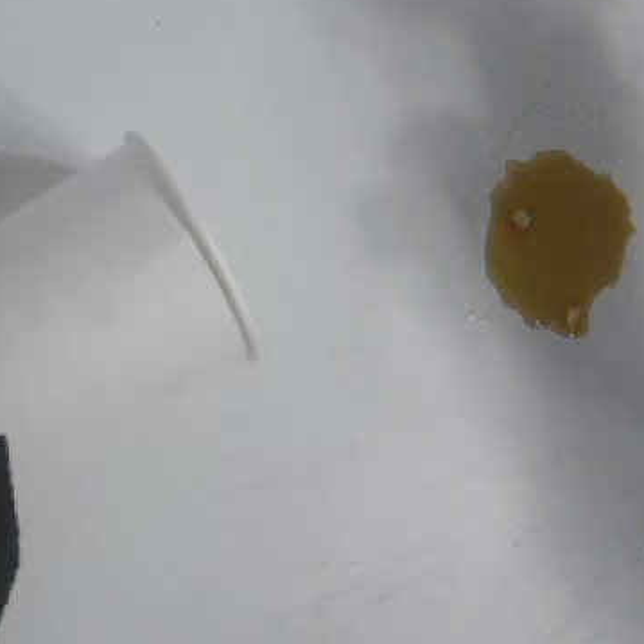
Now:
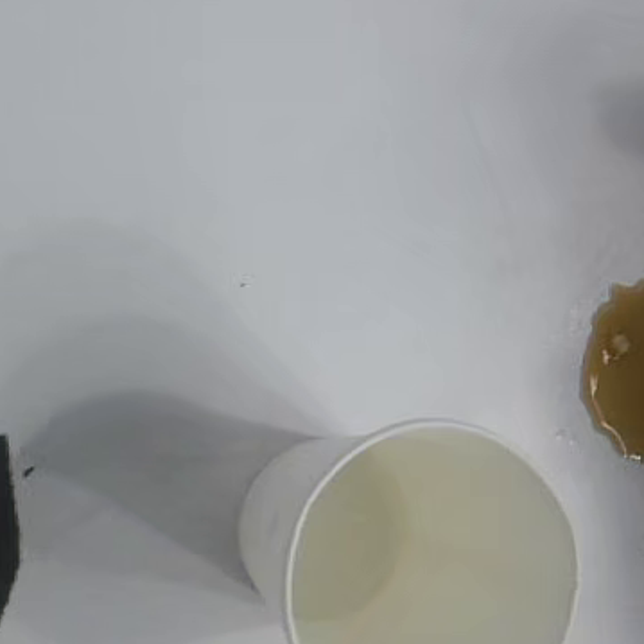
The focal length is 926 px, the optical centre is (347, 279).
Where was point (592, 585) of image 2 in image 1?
[518, 458]
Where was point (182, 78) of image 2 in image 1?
out of view
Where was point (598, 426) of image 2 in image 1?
[507, 301]
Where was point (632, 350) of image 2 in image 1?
[533, 225]
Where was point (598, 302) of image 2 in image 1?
[494, 180]
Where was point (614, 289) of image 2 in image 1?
[510, 166]
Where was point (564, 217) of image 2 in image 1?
[450, 98]
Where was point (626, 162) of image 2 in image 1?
[507, 34]
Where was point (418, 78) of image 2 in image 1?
out of view
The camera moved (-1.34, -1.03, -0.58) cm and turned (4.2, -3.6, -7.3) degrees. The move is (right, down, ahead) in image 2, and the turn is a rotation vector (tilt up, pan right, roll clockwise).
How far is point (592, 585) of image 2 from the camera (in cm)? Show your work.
Match in image 1: (518, 458)
Lens distortion: small
With the camera's turn undone = (518, 458) rotated by (-4.2, 3.6, 7.3) degrees = (553, 557)
Disparity in x = 553 - 592 = -39 px
Pixels from centre = 553 - 347 = 206 px
Depth = (focal length · move right - pixels from centre · move ahead) / disparity = (926 · (-1.34) - 206 · (-0.58)) / (-39) = (-1240.84 - (-119.48)) / (-39) = -1121.36 / (-39) = 28.8 cm
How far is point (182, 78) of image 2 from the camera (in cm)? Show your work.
Match in image 1: out of view, so can't triangulate
Estimated depth ≈ 26.4 cm
